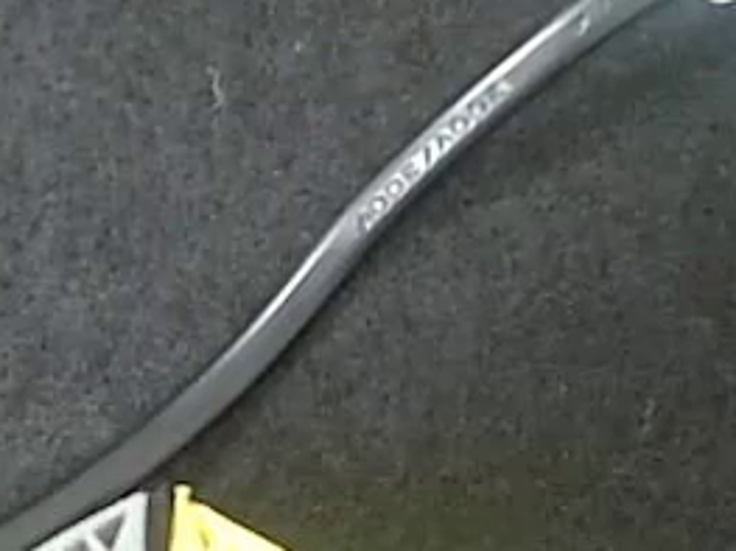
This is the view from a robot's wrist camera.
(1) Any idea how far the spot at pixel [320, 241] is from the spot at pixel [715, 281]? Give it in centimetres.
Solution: 4.1
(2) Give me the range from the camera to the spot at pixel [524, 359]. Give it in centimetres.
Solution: 13.5
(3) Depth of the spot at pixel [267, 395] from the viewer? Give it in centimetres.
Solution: 13.5
